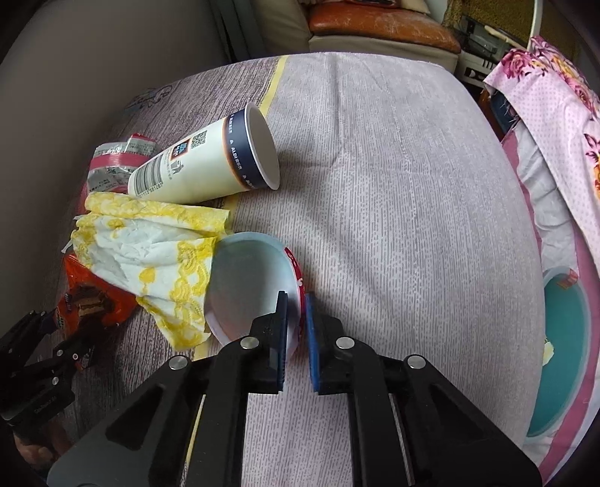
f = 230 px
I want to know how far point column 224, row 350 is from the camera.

about 0.073 m

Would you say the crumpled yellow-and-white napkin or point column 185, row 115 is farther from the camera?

point column 185, row 115

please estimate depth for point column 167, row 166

about 0.127 m

